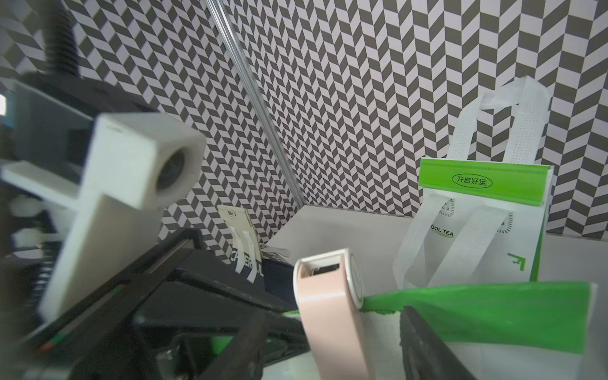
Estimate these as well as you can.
Q1. How do I get my jaws over to the pink stapler at (x=329, y=305)? Need all three directions. Round it. Say it as you would aloud.
A1. Right: zero centimetres, then up: one centimetre, then back: zero centimetres

